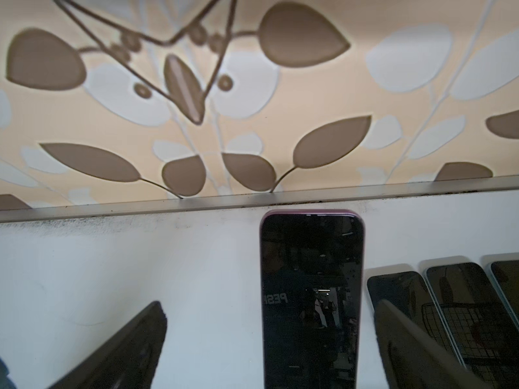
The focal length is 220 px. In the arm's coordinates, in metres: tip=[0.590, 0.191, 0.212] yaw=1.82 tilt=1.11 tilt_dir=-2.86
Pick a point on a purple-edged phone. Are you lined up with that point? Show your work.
Purple-edged phone: pixel (311, 296)
Going straight down, the gripper lands at: (275, 333)
Gap right in the picture ≈ 0.027 m
Gap up in the picture ≈ 0.020 m
Picture right, in the arm's axes = (cos(yaw), sin(yaw)) = (cos(1.82), sin(1.82)) = (-0.247, 0.969)
Picture up, in the arm's axes = (-sin(yaw), cos(yaw)) = (-0.969, -0.247)
Move = gap right · picture right + gap up · picture up = 0.027 · (-0.247, 0.969) + 0.020 · (-0.969, -0.247) = (-0.026, 0.021) m
Target = tip + move = (0.590, 0.191) + (-0.026, 0.021) = (0.564, 0.212) m
Distance to move = √((-0.026)² + 0.021²) = 0.033 m
Lined up (within 0.02 m)? 0.033 ≥ 0.02, so no
